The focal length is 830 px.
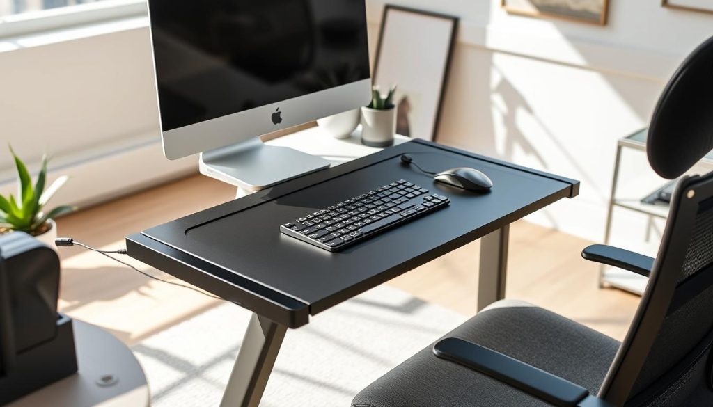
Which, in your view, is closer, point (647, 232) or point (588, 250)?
point (588, 250)

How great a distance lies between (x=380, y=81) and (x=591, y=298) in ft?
5.21

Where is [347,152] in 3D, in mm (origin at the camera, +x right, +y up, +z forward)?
(-24, 131, 2121)

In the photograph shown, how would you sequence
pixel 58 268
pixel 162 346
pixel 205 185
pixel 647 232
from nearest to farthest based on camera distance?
1. pixel 58 268
2. pixel 162 346
3. pixel 647 232
4. pixel 205 185

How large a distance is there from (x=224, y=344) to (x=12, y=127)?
1.37 m

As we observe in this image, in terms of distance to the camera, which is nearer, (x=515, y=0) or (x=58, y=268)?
(x=58, y=268)

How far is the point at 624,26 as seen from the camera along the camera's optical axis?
3.11 m

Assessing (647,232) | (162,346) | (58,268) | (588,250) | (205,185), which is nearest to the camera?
(58,268)

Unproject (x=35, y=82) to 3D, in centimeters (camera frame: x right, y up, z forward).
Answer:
(-129, 49, 331)

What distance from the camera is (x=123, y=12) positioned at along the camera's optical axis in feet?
12.3

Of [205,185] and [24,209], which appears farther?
[205,185]

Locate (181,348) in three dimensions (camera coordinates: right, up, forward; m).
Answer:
(-0.56, -0.46, 2.63)

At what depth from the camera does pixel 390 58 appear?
396 centimetres

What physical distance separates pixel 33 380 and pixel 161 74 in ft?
2.44

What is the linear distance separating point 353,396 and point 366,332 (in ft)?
1.16

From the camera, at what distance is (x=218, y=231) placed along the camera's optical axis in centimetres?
164

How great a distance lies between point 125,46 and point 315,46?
1.87 metres

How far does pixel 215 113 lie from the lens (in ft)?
5.94

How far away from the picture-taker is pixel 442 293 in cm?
299

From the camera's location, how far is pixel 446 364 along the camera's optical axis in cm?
165

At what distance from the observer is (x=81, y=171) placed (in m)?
3.52

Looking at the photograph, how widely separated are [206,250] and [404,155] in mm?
653

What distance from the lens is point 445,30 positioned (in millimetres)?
3693
